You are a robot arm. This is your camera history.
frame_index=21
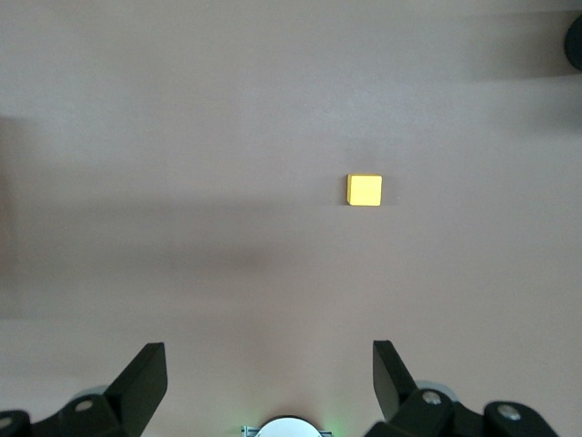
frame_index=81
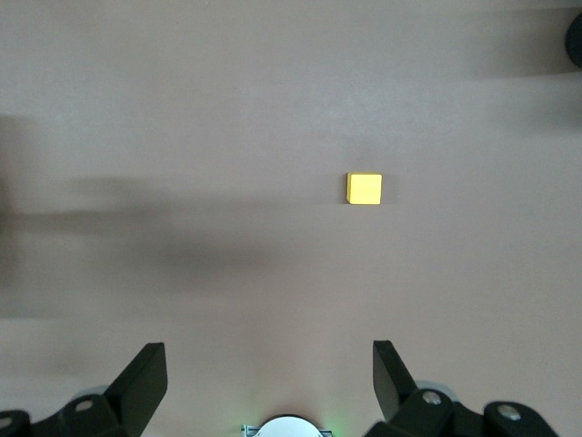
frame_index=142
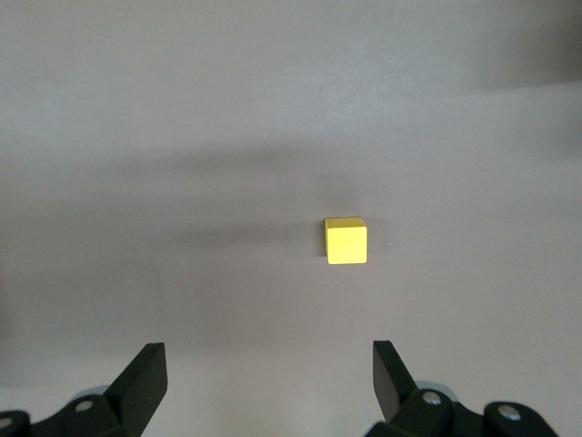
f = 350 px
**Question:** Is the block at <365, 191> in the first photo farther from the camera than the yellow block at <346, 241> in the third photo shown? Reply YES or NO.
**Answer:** YES.

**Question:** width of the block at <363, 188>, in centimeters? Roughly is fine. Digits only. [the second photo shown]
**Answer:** 6

